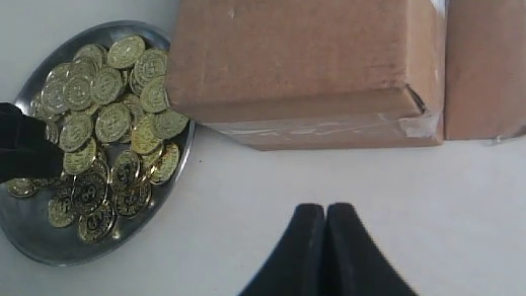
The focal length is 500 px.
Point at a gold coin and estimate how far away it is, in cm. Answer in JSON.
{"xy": [129, 48], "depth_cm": 42.9}
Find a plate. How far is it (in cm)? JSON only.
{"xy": [46, 243], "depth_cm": 39.7}
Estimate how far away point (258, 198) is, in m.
0.352
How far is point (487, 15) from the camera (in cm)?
33.2
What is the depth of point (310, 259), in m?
0.089
